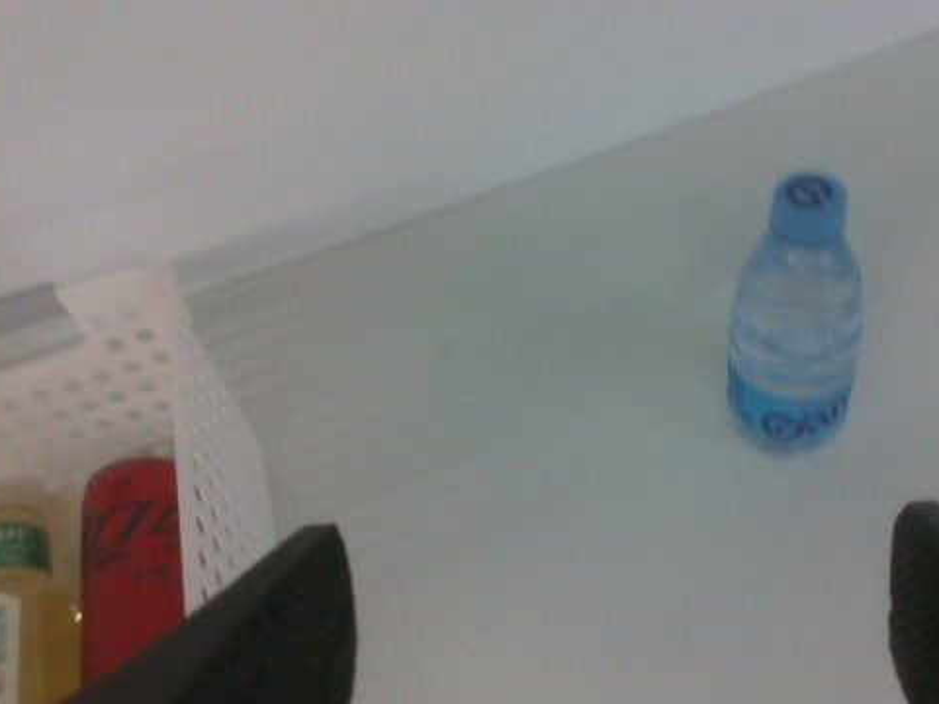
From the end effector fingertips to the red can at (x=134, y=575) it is 15 in.
